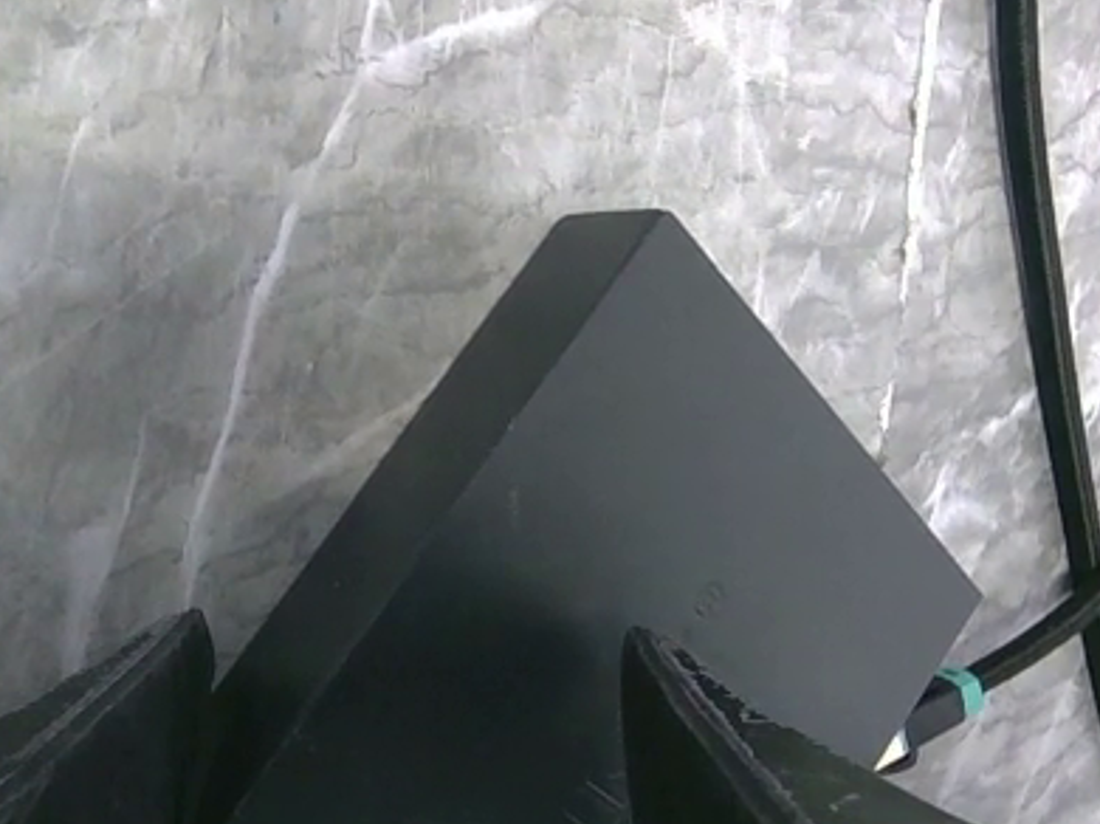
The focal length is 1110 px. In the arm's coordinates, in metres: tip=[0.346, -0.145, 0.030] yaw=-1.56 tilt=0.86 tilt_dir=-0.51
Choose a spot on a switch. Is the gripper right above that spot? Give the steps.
Switch: at (517, 681)
Spot straight below the gripper: (412, 649)
Error right in the image ≈ 0.012 m
Error up in the image ≈ -0.004 m
Image right, in the arm's axes = (cos(yaw), sin(yaw)) = (cos(-1.56), sin(-1.56)) = (0.011, -1.000)
Image up, in the arm's axes = (-sin(yaw), cos(yaw)) = (1.000, 0.011)
Move = error right × image right + error up × image up = 0.012 × (0.011, -1.000) + (-0.004) × (1.000, 0.011) = (-0.004, -0.012) m
Goal = tip + move = (0.346, -0.145) + (-0.004, -0.012) = (0.342, -0.157) m
Distance to move = √((-0.004)² + (-0.012)²) = 0.013 m
Lined up (within 0.02 m)? 0.013 < 0.02, so yes
